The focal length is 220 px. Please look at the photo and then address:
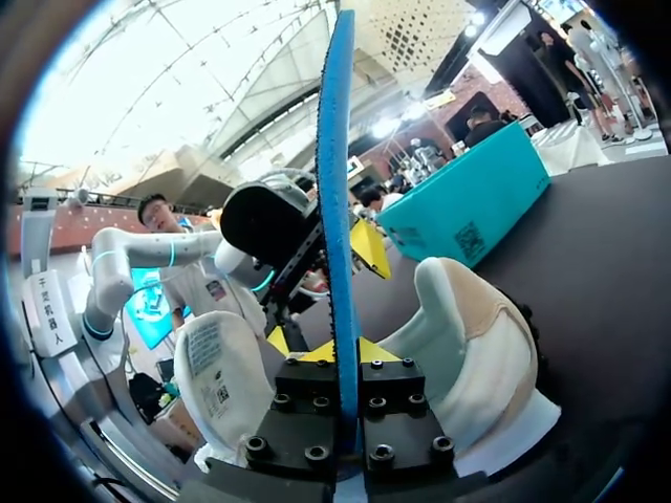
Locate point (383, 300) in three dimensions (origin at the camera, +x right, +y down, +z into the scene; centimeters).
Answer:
(6.7, 8.7, 44.7)

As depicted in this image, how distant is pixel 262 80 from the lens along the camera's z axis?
11.989ft

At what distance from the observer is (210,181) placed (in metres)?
4.73

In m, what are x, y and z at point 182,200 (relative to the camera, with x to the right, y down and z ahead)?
(-4.505, -1.536, 4.519)

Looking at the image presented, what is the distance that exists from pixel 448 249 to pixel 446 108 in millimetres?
6650

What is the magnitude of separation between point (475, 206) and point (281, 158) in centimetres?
699.7

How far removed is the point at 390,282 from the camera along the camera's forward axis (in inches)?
20.10

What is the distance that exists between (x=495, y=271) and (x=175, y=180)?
234.54 inches

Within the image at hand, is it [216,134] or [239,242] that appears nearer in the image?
[239,242]

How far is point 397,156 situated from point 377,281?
6.72m

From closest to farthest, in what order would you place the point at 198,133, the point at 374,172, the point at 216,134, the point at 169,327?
the point at 169,327 → the point at 198,133 → the point at 216,134 → the point at 374,172

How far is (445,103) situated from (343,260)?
22.060 feet

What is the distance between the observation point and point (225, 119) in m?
4.00

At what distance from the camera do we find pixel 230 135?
4.51 meters

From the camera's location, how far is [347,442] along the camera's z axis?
0.07 metres

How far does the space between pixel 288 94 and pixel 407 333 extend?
659.8 centimetres

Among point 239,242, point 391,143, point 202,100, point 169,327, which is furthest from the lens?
point 391,143

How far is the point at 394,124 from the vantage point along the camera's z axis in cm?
587.9

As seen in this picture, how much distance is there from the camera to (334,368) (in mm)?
79

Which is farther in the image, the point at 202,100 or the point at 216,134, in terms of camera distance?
the point at 216,134

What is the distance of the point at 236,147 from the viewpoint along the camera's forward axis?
4929 millimetres

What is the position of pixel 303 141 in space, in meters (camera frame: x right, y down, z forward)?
(-1.474, -3.606, 6.089)

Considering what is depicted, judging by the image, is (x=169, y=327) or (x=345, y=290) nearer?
(x=345, y=290)
